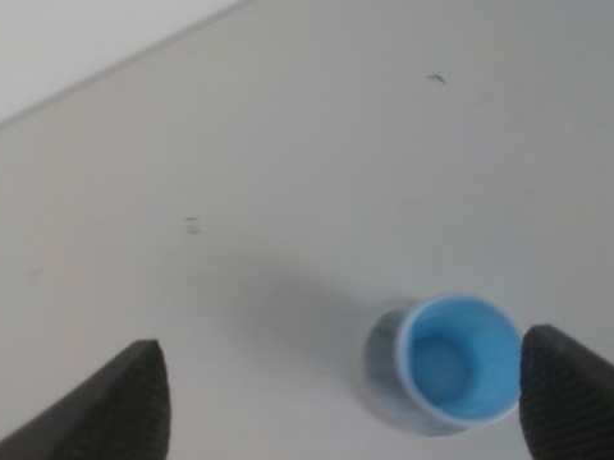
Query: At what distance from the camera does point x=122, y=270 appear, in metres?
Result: 0.424 metres
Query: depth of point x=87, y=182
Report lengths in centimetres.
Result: 45.0 centimetres
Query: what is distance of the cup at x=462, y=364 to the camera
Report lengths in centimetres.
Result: 37.6 centimetres
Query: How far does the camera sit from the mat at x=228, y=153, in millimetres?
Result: 457 millimetres
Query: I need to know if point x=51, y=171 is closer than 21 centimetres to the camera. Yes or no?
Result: no
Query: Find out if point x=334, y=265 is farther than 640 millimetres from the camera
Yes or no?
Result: no
